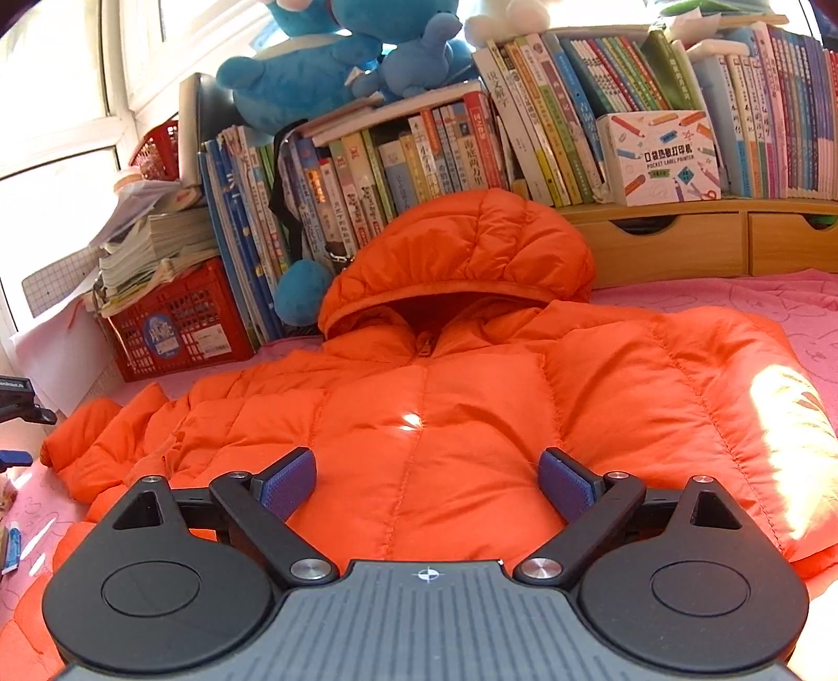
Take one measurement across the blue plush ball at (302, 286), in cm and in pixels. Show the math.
Physical span ~ 7.7 cm
Edge pixels: (288, 325), (312, 261)
Apparent span = sqrt((312 - 288)**2 + (325 - 261)**2) = 68 px
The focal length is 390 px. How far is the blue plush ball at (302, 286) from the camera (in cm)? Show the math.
Depth = focal length * physical span / apparent span = 390 * 7.7 / 68 = 44.2 cm
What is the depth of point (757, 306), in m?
0.265
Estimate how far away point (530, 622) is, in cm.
4.4
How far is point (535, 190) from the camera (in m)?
0.402
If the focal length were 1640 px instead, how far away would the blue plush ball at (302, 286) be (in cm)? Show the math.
Depth = focal length * physical span / apparent span = 1640 * 7.7 / 68 = 185.7 cm
